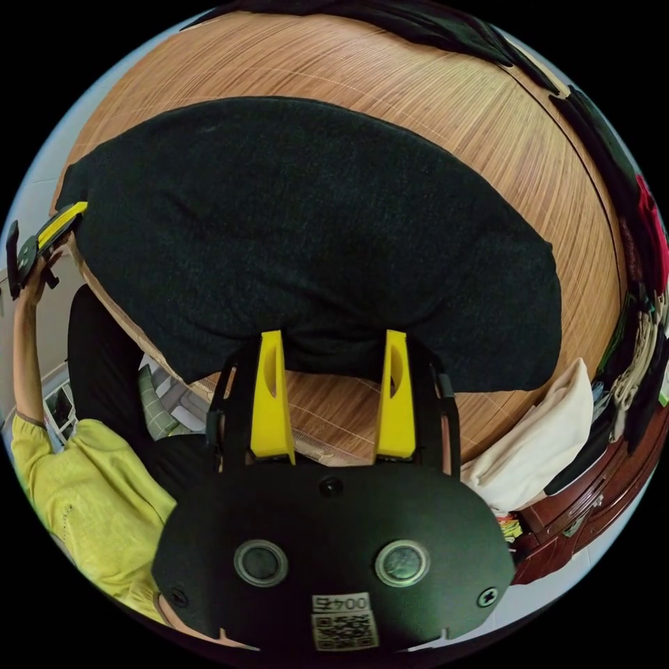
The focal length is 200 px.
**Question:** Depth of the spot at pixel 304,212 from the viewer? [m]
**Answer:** The depth is 0.131 m.

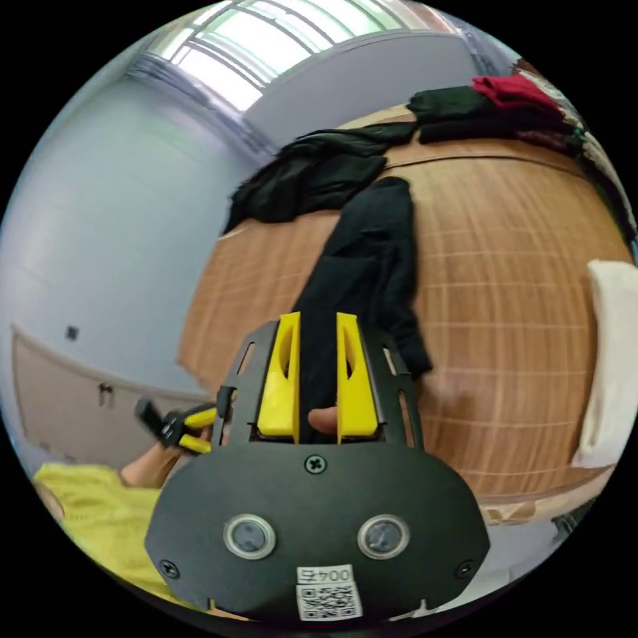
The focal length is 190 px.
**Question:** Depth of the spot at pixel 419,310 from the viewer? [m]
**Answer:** The depth is 0.282 m.

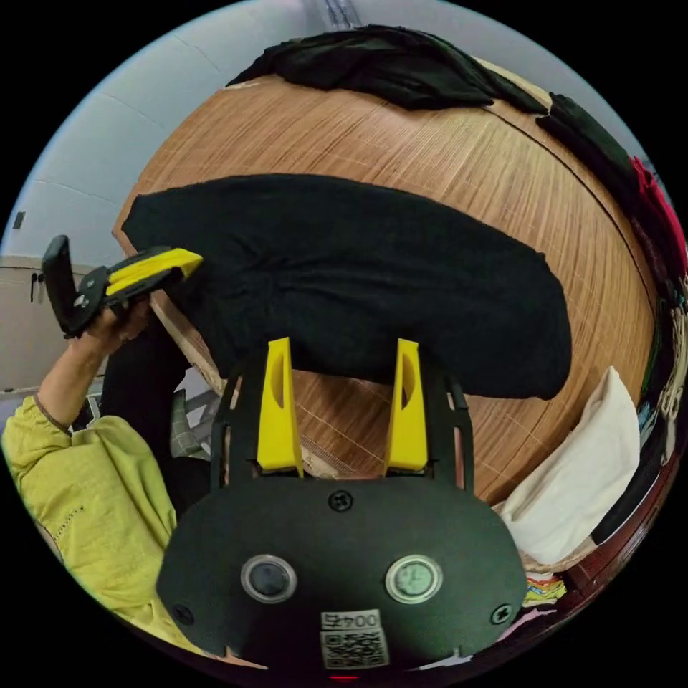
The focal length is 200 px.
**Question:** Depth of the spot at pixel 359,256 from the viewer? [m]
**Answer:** The depth is 0.208 m.

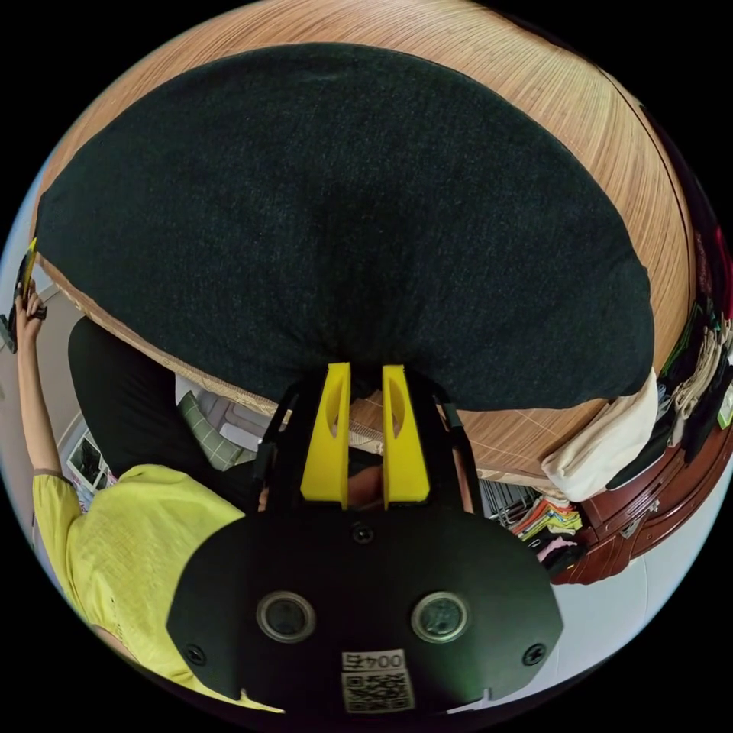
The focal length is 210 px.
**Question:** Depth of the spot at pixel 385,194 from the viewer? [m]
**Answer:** The depth is 0.096 m.

